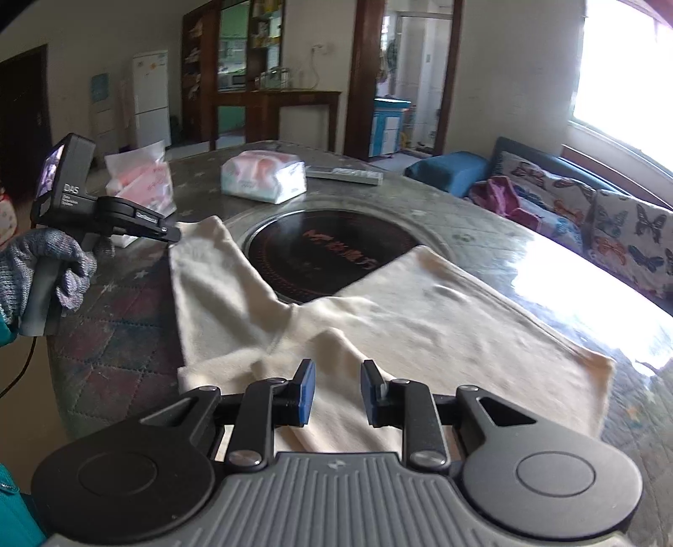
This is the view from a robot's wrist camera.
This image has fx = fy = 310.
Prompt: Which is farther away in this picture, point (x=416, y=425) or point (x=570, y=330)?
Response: Point (x=570, y=330).

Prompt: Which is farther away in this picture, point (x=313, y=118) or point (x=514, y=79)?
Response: Point (x=313, y=118).

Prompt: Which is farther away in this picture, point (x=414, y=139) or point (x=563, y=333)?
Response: Point (x=414, y=139).

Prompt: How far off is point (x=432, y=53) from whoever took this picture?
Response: 10.2 ft.

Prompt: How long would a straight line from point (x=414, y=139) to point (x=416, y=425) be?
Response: 14.8 ft.

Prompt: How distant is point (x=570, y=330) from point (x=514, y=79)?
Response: 6.1 ft.

